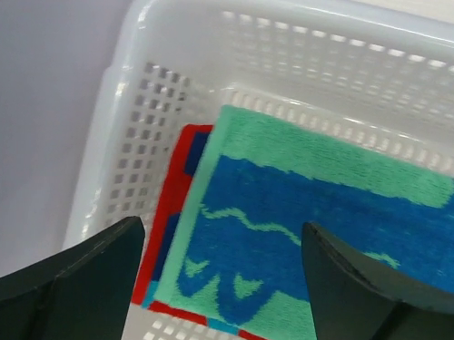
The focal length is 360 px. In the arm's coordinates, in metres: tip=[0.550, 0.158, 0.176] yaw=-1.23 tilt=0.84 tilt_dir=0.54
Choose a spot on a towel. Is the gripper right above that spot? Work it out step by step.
Towel: at (271, 176)
Spot straight below the gripper: (251, 206)
Error right in the image ≈ 0.012 m
Error up in the image ≈ 0.020 m
Image right, in the arm's axes = (cos(yaw), sin(yaw)) = (cos(-1.23), sin(-1.23)) = (0.334, -0.942)
Image up, in the arm's axes = (-sin(yaw), cos(yaw)) = (0.942, 0.334)
Move = error right × image right + error up × image up = 0.012 × (0.334, -0.942) + 0.020 × (0.942, 0.334) = (0.023, -0.005) m
New position = tip + move = (0.550, 0.158) + (0.023, -0.005) = (0.573, 0.153) m
Length of the move = √(0.023² + (-0.005)²) = 0.024 m
Lined up (within 0.02 m)? 0.024 ≥ 0.02, so no
